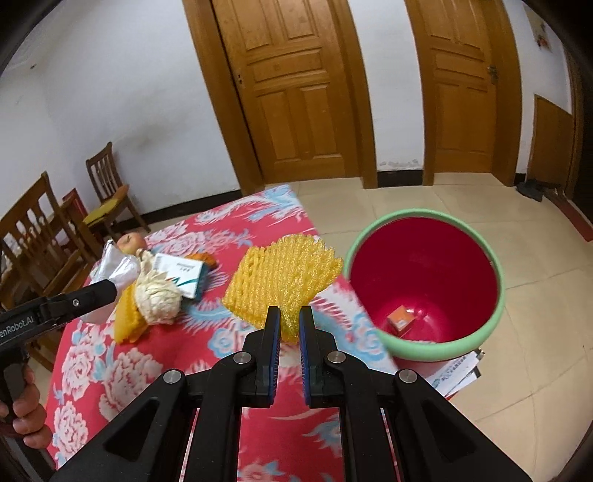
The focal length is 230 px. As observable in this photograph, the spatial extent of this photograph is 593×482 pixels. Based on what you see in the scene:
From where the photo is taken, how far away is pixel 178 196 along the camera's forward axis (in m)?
1.708

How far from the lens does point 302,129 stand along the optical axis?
1506 millimetres

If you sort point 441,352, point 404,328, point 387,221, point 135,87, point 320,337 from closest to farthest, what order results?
point 320,337, point 441,352, point 387,221, point 404,328, point 135,87

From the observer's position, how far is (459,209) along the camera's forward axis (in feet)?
3.707

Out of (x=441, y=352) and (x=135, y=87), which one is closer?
(x=441, y=352)

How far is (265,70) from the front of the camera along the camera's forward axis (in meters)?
1.222

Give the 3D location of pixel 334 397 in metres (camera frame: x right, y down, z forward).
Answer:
(0.014, 0.047, 0.064)

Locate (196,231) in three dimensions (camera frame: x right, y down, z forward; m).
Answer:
(-0.184, -0.044, 0.420)

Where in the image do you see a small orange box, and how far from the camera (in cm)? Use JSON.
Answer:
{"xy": [401, 319], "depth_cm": 41.9}

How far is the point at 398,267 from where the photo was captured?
405 millimetres

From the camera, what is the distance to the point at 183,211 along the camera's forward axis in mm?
1806

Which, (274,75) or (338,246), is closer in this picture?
(338,246)

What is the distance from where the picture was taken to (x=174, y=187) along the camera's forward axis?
165.3cm

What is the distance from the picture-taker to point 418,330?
431 mm

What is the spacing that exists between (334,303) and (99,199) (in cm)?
226.9

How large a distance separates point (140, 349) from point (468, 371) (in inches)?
23.00

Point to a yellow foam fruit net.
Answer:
(281, 282)

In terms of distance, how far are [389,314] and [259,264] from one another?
382 millimetres

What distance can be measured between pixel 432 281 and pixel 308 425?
1.253 ft
